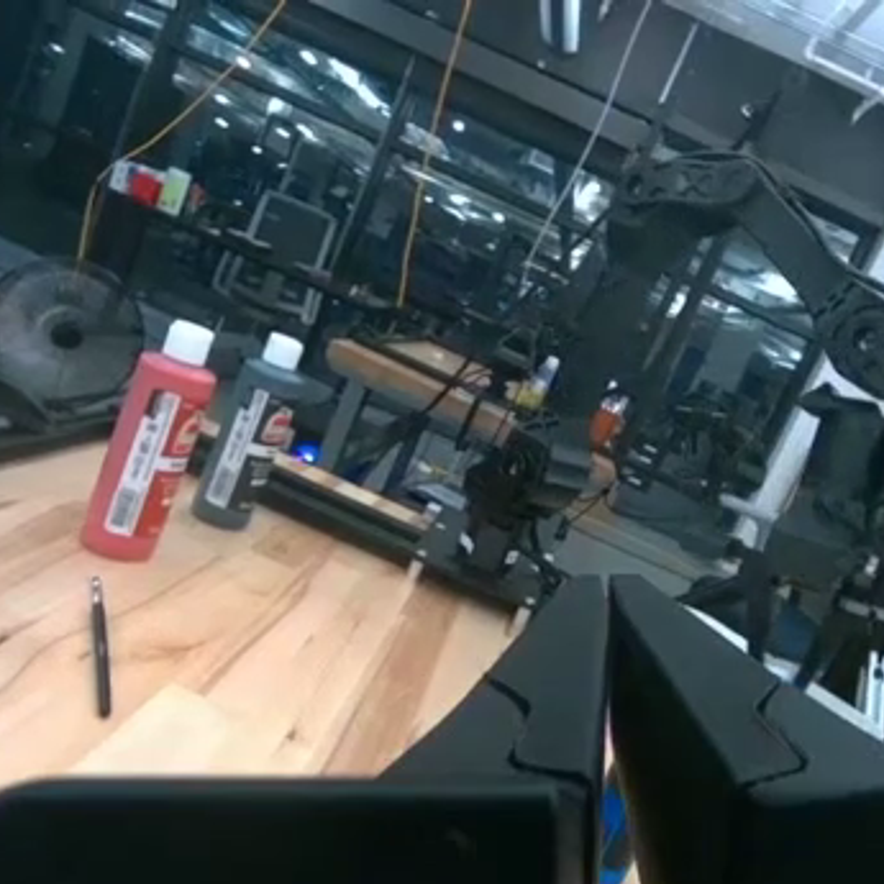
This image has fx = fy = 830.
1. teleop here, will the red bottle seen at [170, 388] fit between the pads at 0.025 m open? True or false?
False
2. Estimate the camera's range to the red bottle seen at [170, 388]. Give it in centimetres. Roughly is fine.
53
